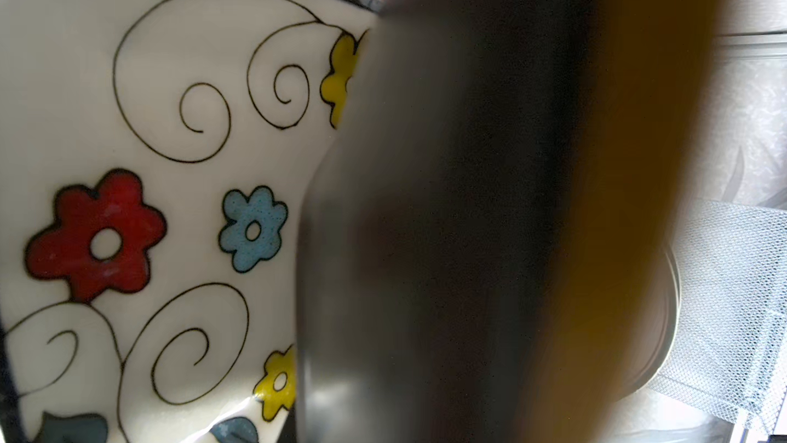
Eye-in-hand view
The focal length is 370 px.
- lateral offset of the flowered plate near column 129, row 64 from the gripper fingers? A rough figure will do.
- Left 6 cm
- Tool tip moves 2.4 cm along its heading. Still short of the flowered plate afterwards? True or false?
- True
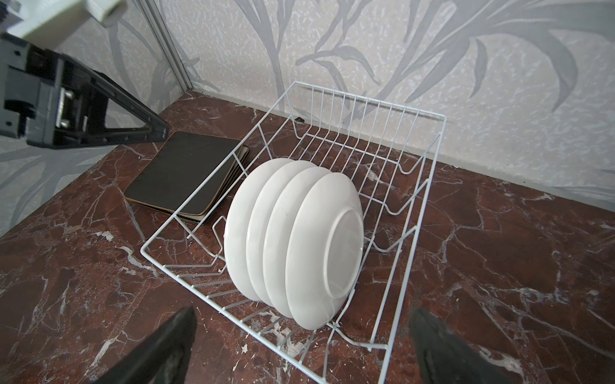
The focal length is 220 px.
- Tool tip moves 9 cm along its heading. Still short of the top round plate near column 291, row 197 afterwards? True or false?
- True
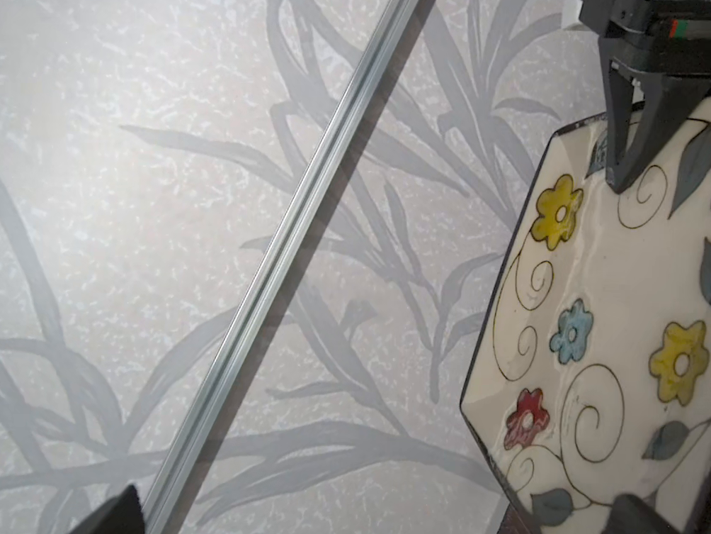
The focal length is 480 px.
- Tool tip moves 20 cm along its heading. Still short of the flowered plate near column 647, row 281 afterwards? True or false?
- False
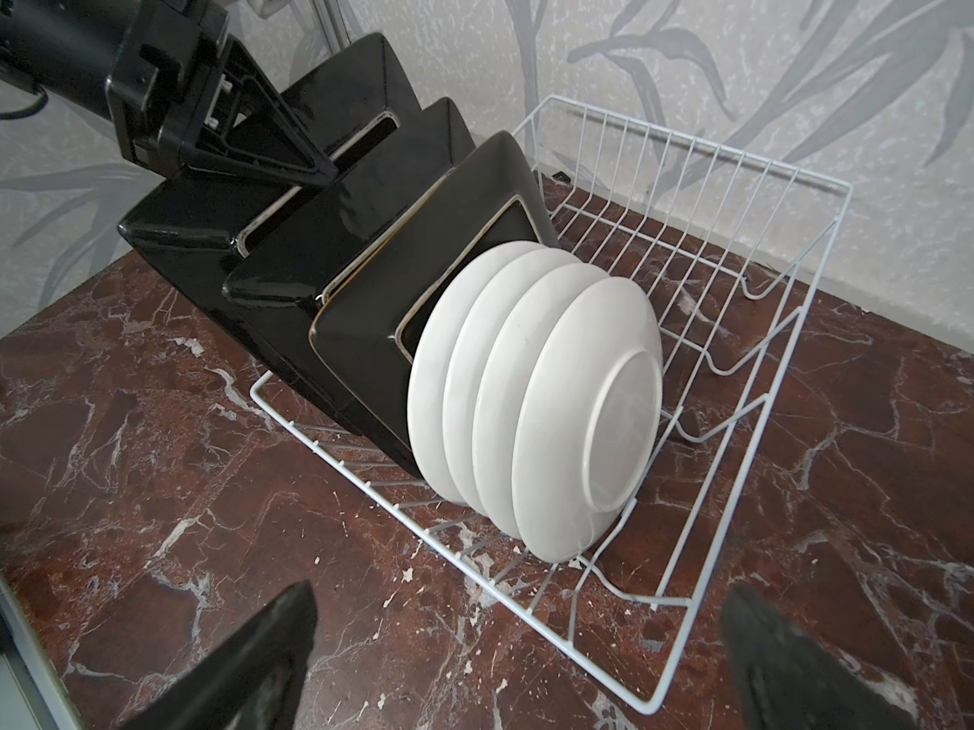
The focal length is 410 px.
- Tool tip moves 36 cm along its heading. Still short of the plate near column 590, row 412 afterwards? True or false?
- False
